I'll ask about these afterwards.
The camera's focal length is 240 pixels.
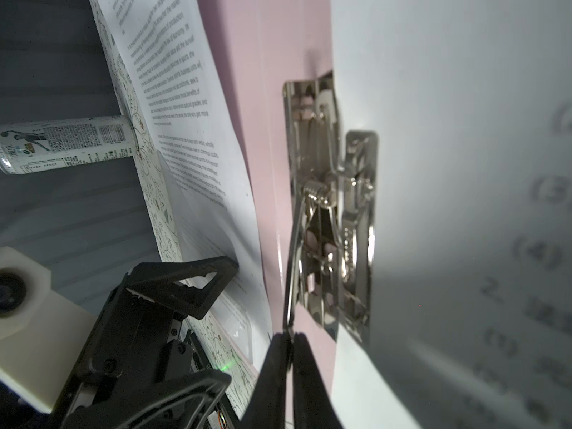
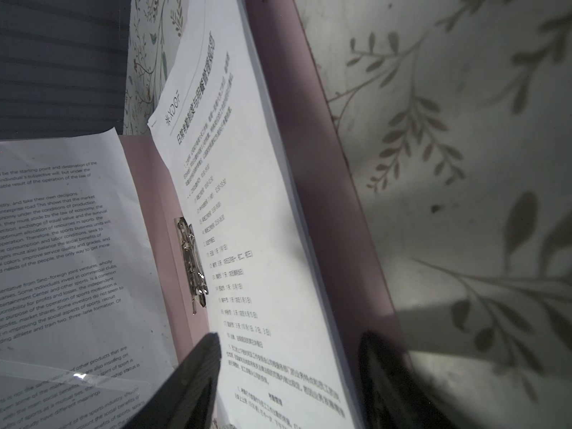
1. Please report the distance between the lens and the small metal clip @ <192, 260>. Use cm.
Approximately 26.1 cm
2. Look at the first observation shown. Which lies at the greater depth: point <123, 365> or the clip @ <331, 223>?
Point <123, 365>
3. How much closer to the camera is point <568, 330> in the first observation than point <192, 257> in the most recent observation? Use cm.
21.7 cm
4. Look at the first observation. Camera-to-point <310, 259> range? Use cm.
Approximately 9.3 cm
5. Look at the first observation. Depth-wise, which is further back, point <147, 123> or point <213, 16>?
Point <147, 123>
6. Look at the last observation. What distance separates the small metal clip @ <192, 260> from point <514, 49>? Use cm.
Approximately 27.0 cm
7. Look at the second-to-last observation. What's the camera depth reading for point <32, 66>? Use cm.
Approximately 36.5 cm
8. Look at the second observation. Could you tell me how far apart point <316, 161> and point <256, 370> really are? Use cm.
Approximately 14.0 cm
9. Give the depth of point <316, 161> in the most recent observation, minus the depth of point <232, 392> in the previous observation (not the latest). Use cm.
-24.3 cm
